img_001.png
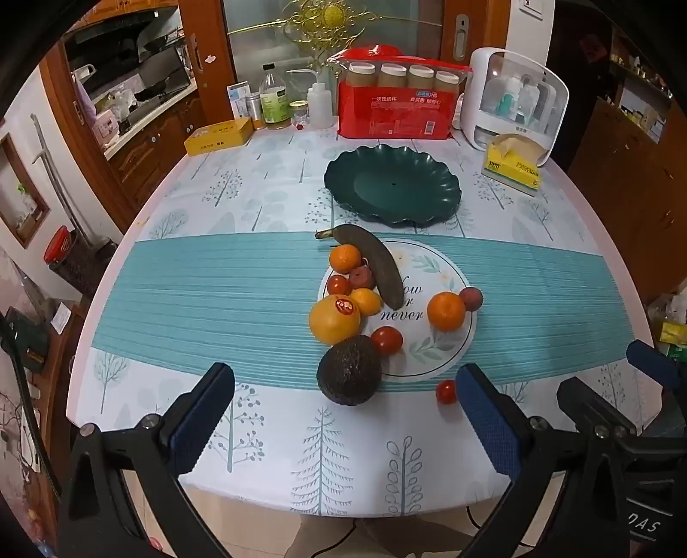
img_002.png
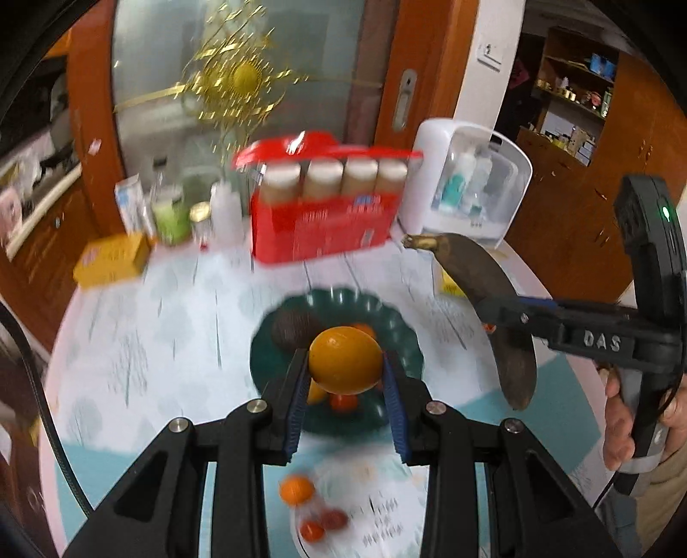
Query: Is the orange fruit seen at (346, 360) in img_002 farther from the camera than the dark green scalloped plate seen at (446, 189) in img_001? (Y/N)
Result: N
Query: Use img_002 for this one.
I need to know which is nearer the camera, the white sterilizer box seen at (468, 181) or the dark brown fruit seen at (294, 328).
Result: the dark brown fruit
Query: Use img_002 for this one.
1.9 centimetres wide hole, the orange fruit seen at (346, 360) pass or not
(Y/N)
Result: N
